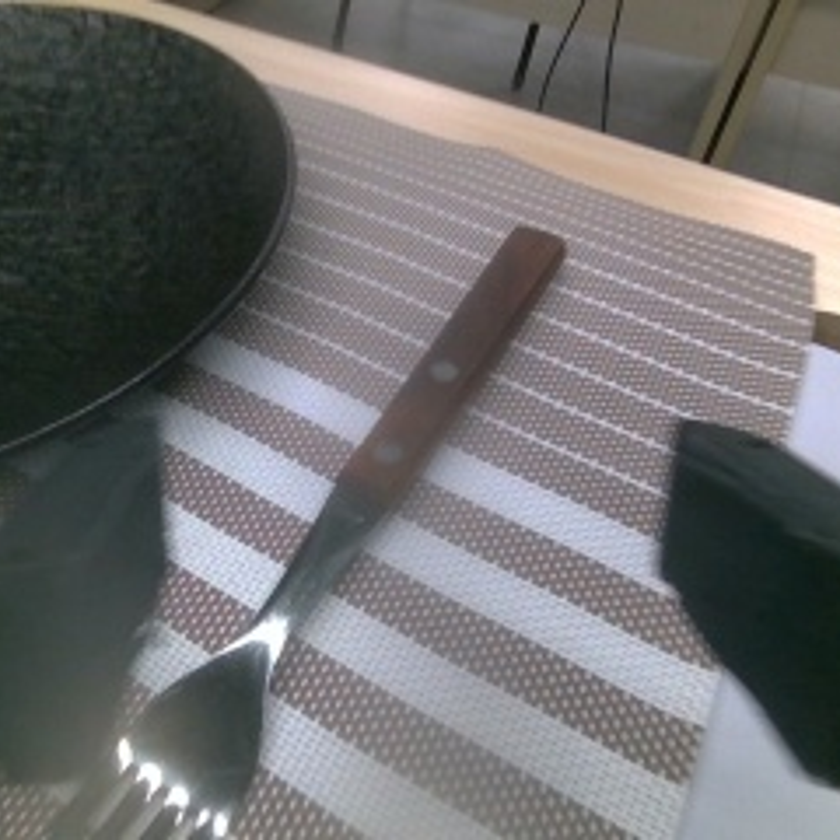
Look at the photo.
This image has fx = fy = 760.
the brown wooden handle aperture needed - 1.4 centimeters
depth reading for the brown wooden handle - 17.9 centimeters
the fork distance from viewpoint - 12.6 centimeters
